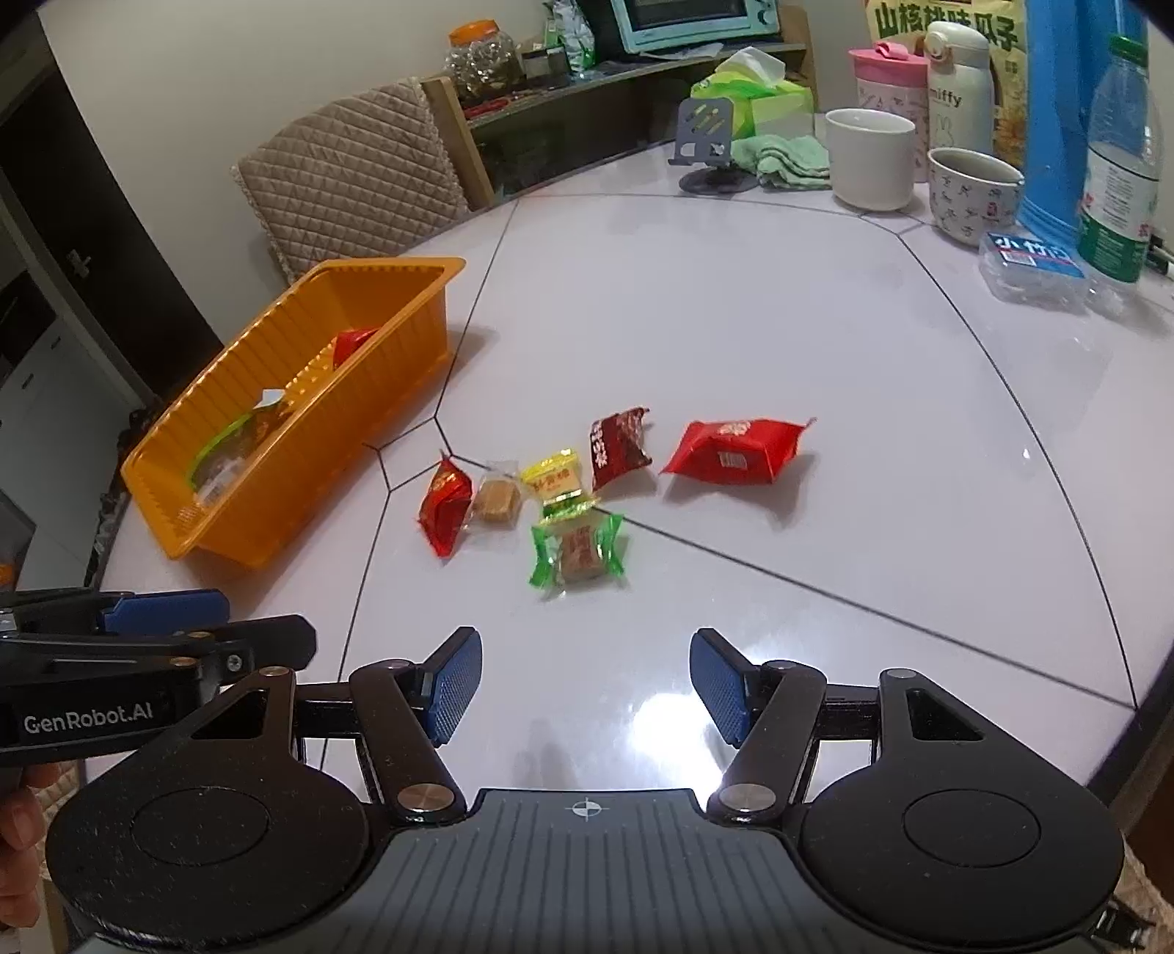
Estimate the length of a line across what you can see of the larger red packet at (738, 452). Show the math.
True size ≈ 3.1 cm
Edges: (738, 420), (738, 486)
Size in the image = 486 − 420 = 66 px
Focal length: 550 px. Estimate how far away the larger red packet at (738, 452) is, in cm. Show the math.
Distance = focal length × true size ÷ size in the image = 550 × 3.1 ÷ 66 = 25.8 cm
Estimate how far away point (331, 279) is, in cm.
44.5
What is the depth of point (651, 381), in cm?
32.4
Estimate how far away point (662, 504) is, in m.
0.269
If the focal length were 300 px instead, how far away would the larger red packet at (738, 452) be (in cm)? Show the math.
Distance = focal length × true size ÷ size in the image = 300 × 3.1 ÷ 66 = 14.1 cm
